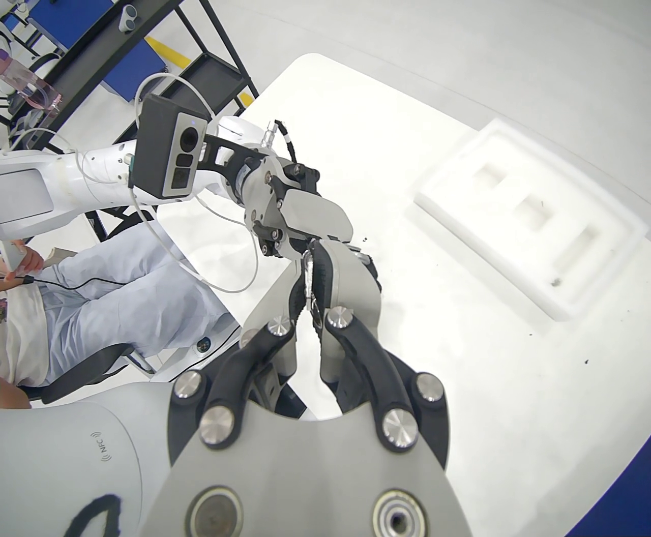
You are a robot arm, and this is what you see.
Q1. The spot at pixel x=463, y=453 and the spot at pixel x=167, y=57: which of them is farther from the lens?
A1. the spot at pixel x=167, y=57

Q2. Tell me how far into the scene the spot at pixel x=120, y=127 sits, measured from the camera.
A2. 175.1 cm

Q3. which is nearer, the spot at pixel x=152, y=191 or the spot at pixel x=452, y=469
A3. the spot at pixel x=152, y=191

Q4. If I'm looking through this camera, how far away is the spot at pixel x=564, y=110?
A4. 98.6 cm

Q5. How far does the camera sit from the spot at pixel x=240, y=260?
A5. 52.6 cm

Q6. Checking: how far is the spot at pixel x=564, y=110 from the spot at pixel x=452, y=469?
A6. 152.9 cm

